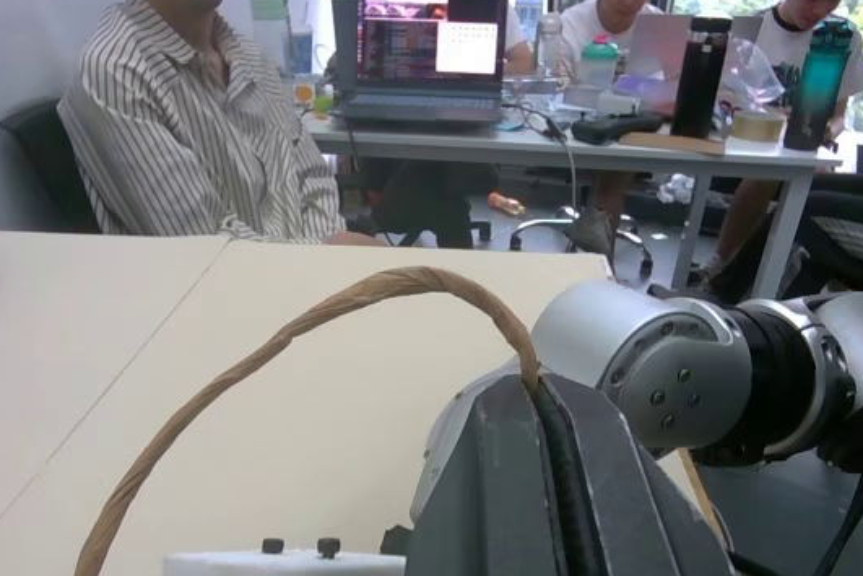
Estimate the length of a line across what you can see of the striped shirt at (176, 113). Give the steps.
True size ≈ 32.4 cm
Edges: (59, 109), (297, 119)
Size in the image = √((297 − 59)² + (119 − 109)²) = 238 px
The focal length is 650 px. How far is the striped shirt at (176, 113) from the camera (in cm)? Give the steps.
Depth = focal length × true size / size in the image = 650 × 32.4 / 238 = 88.5 cm
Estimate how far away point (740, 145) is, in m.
1.070
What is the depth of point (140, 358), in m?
0.529
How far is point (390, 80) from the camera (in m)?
1.211
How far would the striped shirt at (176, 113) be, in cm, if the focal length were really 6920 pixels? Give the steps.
Depth = focal length × true size / size in the image = 6920 × 32.4 / 238 = 942.1 cm
